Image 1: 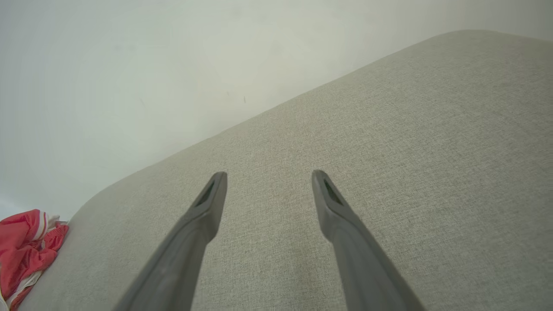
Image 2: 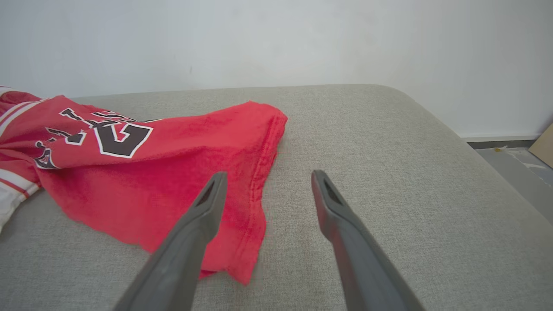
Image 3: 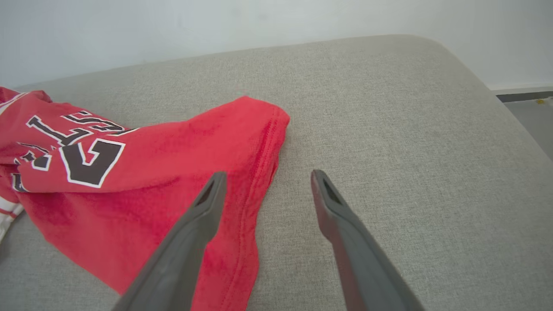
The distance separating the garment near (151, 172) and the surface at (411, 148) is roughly 10.2in.
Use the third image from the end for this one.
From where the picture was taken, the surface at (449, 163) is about 7.4in away.
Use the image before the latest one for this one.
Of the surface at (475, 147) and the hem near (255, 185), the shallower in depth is the hem near (255, 185).
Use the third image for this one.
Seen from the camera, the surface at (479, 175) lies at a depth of 8.0in.
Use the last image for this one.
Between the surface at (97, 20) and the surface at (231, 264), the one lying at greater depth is the surface at (97, 20).
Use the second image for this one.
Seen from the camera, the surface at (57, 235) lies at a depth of 7.5in.
